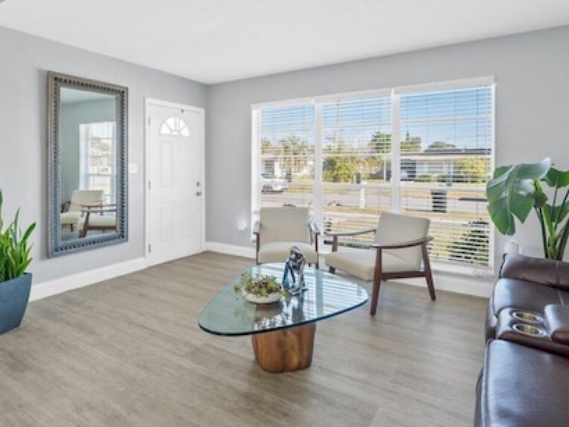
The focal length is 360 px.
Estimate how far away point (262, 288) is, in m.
2.27
